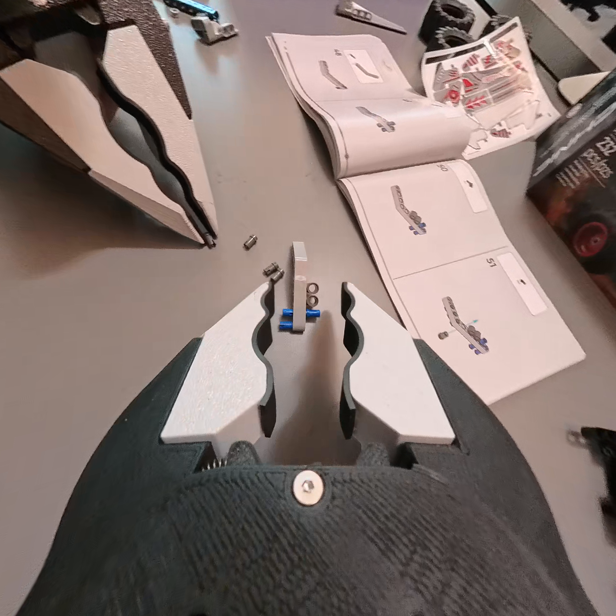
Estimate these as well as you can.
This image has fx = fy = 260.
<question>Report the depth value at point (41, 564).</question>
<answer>11.4 centimeters.</answer>
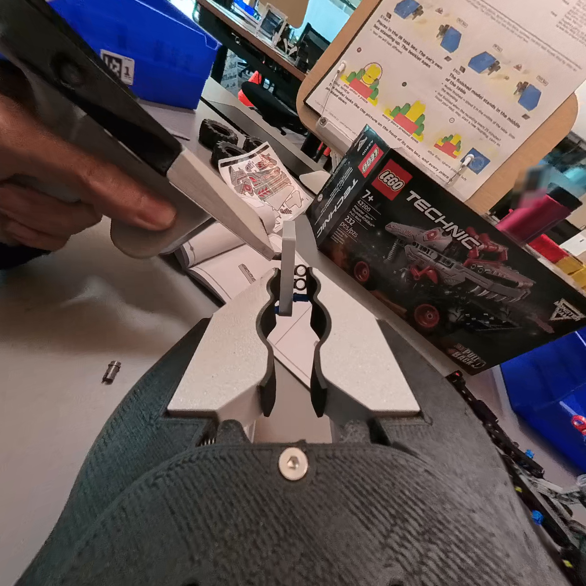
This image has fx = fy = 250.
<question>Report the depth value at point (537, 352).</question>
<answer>33.6 centimeters.</answer>
